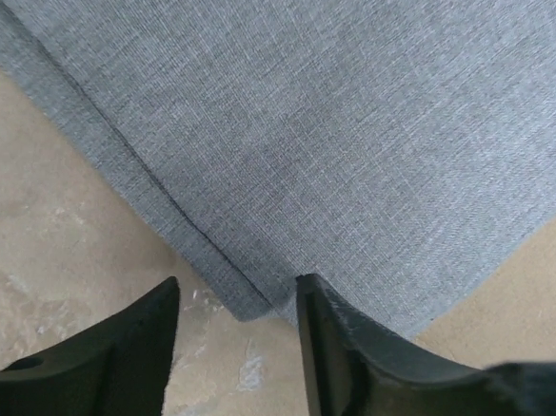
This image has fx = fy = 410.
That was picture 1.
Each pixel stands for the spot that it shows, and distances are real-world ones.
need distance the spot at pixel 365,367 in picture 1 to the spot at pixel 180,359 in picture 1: 0.121 metres.
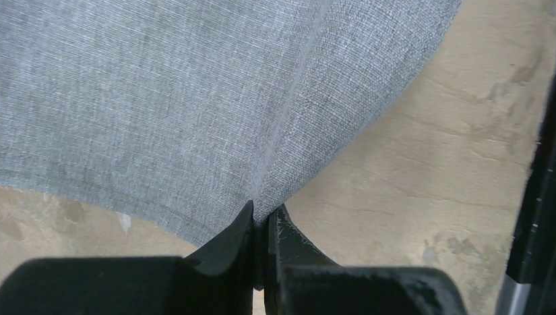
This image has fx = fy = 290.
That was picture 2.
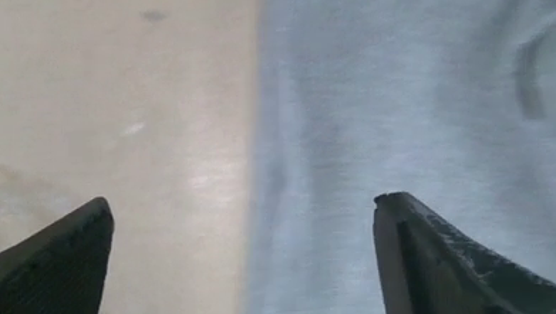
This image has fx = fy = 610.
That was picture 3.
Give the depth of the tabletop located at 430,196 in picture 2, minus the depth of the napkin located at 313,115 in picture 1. 0.036 metres.
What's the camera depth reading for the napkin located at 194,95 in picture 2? 0.159 metres.
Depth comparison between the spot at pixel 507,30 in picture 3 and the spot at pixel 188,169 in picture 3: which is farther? The spot at pixel 188,169 in picture 3.
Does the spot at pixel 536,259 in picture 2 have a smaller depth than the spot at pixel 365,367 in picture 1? No.
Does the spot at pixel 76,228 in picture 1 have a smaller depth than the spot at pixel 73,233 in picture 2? Yes.
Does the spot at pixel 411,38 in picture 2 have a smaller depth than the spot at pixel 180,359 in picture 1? Yes.
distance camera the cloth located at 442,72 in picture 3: 0.249 metres.
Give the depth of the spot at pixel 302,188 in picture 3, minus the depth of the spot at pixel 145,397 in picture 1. 0.180 metres.
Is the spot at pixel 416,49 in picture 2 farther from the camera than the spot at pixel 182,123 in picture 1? No.
